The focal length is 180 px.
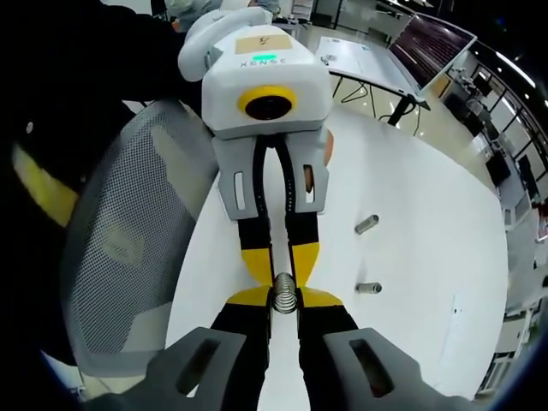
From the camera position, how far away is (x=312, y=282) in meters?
0.250

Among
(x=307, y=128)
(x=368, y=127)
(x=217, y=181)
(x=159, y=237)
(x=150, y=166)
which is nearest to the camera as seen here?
(x=307, y=128)

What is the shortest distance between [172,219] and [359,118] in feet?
1.606

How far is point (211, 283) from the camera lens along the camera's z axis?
0.783 ft

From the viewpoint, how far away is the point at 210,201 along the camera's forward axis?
289 mm

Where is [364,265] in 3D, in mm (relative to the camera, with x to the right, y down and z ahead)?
(134, 92, 264)

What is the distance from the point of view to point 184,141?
24.6cm

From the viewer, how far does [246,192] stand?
12.4 cm

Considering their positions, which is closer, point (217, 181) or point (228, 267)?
point (228, 267)

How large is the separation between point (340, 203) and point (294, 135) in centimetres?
21.1

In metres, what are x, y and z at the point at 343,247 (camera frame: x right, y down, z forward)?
(0.099, 0.062, 0.274)

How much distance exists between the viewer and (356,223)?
29.2 cm

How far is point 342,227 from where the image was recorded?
0.288 metres

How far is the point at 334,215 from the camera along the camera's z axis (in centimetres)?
29.5

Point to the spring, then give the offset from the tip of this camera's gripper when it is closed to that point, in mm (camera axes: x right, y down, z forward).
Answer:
(284, 294), offset (-2, -6, -15)

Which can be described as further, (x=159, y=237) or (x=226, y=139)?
(x=159, y=237)

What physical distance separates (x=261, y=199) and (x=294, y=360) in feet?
0.792

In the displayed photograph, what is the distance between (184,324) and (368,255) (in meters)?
0.316
